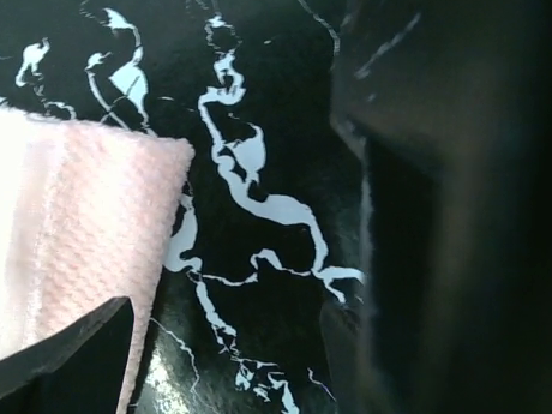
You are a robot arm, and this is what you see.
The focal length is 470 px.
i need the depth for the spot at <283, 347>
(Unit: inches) ~7.4 in.
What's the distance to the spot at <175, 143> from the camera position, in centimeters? ~17.6 cm.
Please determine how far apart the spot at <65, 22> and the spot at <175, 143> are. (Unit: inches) ~3.0 in.
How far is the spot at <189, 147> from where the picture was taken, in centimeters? ~18.3 cm.
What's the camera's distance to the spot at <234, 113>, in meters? ~0.188 m.
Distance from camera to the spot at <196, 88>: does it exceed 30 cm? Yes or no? No.
